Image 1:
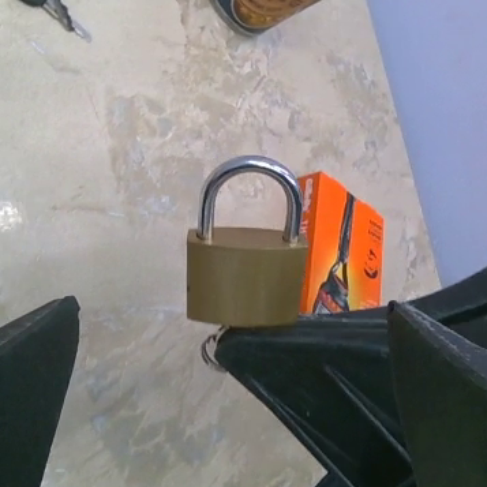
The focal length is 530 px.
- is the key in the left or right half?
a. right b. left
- b
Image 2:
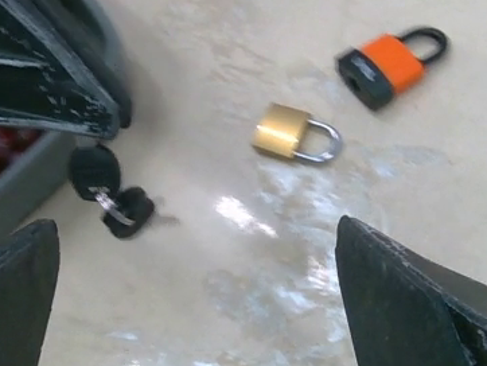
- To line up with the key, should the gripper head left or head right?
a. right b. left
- b
